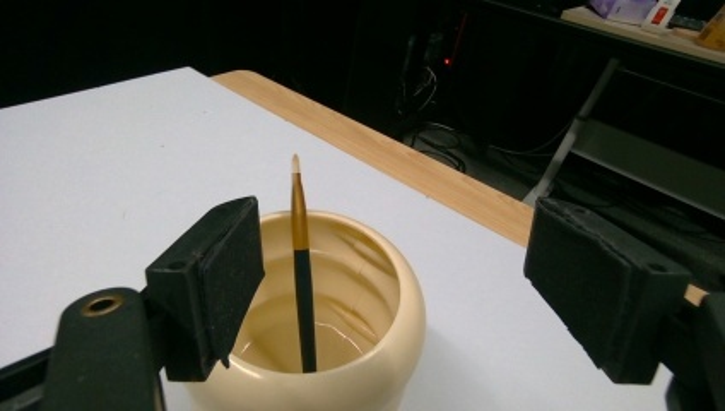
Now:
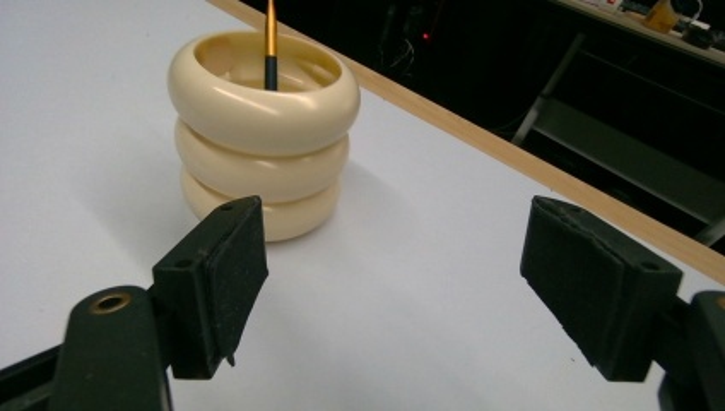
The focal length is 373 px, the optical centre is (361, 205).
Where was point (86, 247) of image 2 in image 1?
out of view
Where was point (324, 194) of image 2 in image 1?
out of view
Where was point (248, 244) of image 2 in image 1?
on the gripper
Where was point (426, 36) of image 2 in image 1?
[448, 61]
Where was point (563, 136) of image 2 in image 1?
[605, 157]
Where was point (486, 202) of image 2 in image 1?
[573, 353]
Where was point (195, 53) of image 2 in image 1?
hidden
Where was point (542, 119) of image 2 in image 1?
[581, 141]
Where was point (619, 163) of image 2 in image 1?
[672, 183]
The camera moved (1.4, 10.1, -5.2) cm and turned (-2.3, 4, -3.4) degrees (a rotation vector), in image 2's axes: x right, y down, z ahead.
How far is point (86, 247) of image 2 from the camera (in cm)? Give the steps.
Same point in image 1: out of view, so can't triangulate
Estimated depth ~ 20.9 cm
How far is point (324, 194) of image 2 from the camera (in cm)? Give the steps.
Same point in image 1: out of view, so can't triangulate
Estimated depth ~ 23.0 cm
